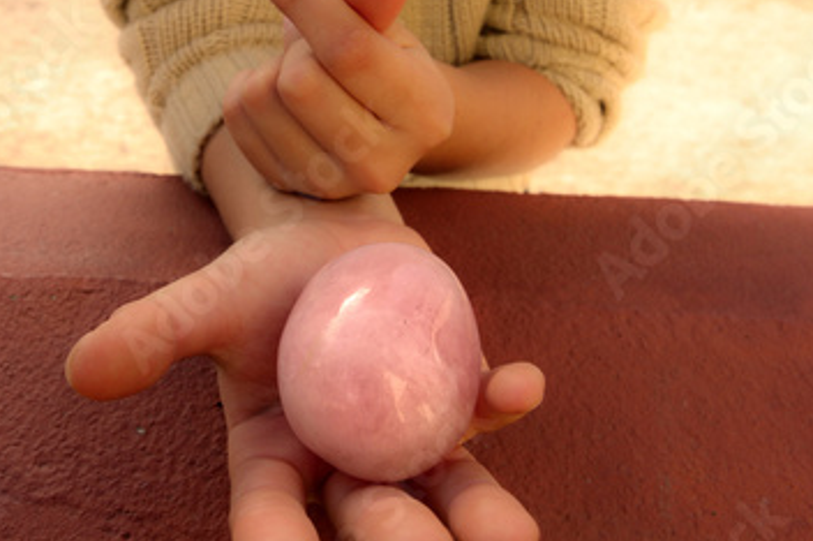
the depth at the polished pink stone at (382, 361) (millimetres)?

429

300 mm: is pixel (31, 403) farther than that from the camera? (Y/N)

Y.

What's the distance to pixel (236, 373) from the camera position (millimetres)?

466

